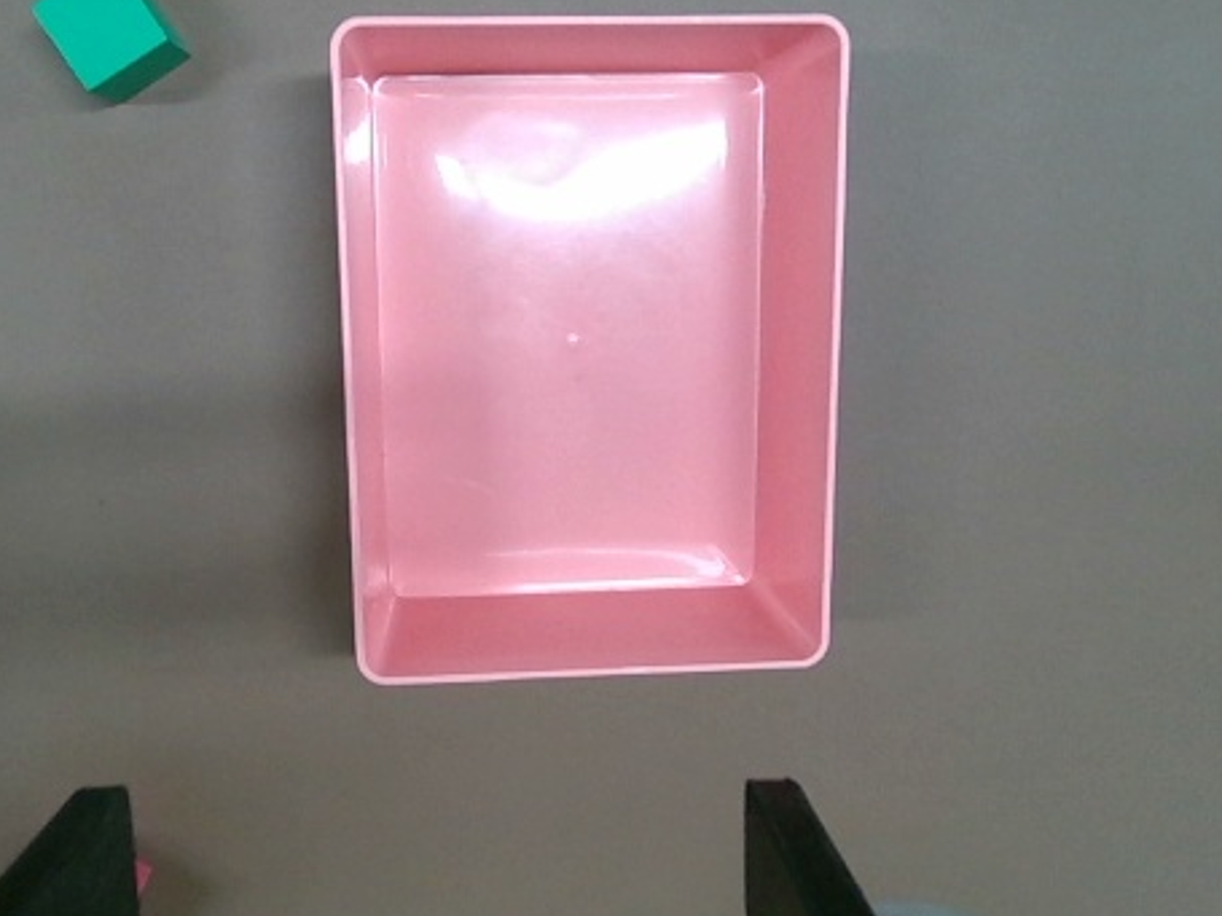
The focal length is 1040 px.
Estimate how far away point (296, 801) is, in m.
0.637
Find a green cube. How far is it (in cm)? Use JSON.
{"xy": [106, 22], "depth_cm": 50.6}
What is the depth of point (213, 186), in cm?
57.1
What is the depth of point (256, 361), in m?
0.589
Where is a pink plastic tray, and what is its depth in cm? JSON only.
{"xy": [594, 205], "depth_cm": 58.1}
